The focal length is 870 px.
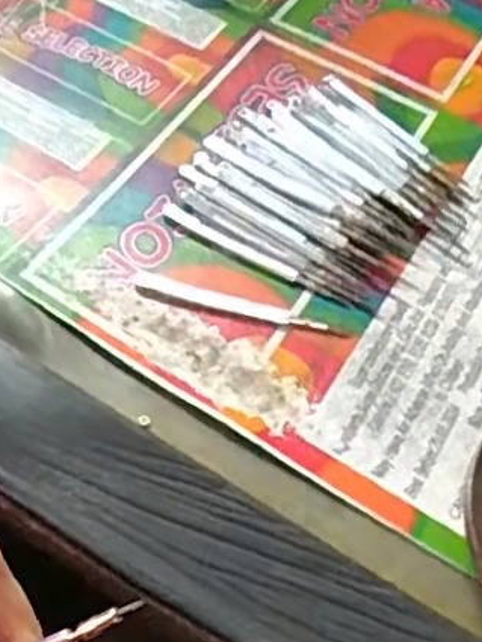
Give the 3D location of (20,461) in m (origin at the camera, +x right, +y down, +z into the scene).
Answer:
(-0.082, 0.052, 0.316)

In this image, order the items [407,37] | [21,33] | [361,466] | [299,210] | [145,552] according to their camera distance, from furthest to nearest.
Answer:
[407,37]
[21,33]
[299,210]
[361,466]
[145,552]

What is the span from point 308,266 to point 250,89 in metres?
0.116

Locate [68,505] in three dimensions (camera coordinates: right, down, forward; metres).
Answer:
(-0.063, 0.067, 0.311)

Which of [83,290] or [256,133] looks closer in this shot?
[83,290]

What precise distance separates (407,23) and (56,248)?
25.6 centimetres

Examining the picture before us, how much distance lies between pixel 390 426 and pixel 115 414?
0.363ft

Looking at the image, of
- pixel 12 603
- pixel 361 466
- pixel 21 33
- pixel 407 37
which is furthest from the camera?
pixel 407 37

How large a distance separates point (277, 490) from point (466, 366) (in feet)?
0.343

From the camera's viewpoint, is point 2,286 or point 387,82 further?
point 387,82

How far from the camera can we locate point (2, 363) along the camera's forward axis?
13.25 inches

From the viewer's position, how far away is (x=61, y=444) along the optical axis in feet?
1.055

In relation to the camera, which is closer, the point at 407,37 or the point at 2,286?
the point at 2,286

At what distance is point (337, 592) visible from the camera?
0.311 meters

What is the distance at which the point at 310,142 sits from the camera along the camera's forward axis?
1.404ft

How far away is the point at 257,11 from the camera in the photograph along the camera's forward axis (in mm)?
497

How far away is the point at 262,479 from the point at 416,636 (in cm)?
7.5

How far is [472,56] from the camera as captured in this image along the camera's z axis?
19.74 inches

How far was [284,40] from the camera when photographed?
1.580ft

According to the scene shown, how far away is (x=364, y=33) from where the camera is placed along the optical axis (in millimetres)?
495

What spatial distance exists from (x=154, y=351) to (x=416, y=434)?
0.110 metres

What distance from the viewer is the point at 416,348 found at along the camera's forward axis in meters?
0.385

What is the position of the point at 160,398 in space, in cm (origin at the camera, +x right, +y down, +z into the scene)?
(-3.3, 3.1, 34.9)
